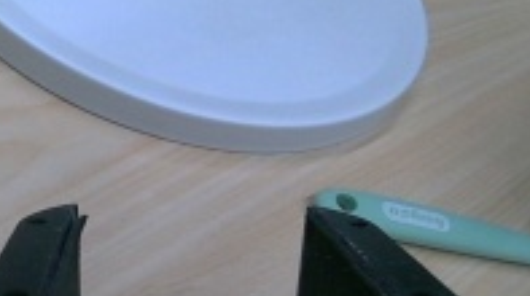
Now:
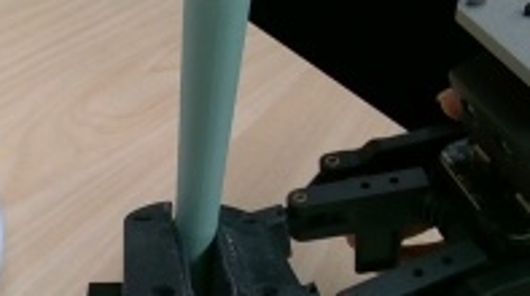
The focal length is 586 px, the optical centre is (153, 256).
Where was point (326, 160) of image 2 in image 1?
moved
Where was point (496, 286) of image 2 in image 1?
out of view
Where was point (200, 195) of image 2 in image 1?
moved
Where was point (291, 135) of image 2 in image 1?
out of view
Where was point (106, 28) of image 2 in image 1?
out of view
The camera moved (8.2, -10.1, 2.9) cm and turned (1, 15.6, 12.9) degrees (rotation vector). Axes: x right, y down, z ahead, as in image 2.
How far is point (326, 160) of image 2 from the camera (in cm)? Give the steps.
Match in image 1: it moved, so can't triangulate
Depth by eye ≈ 23.1 cm
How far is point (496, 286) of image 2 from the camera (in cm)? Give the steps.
Match in image 1: out of view, so can't triangulate
Depth by eye ≈ 17.5 cm
